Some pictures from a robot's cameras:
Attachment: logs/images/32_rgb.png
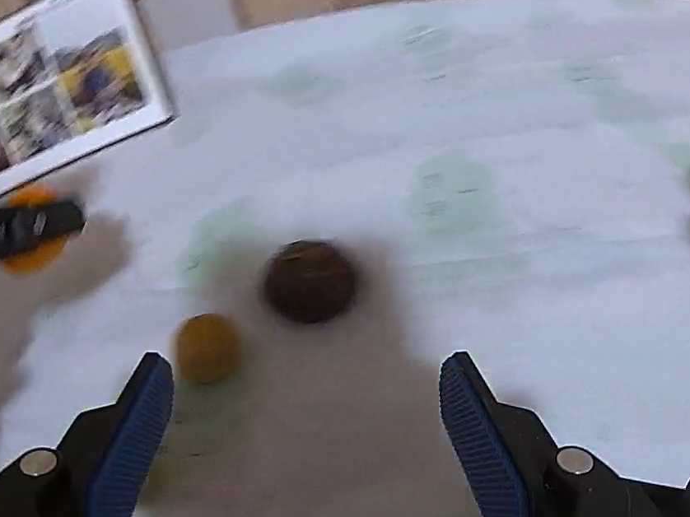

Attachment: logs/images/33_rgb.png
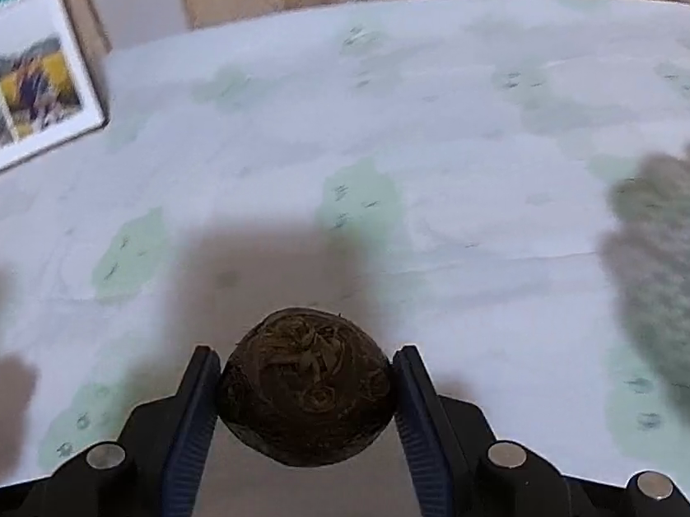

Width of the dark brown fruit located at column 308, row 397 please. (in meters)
0.038

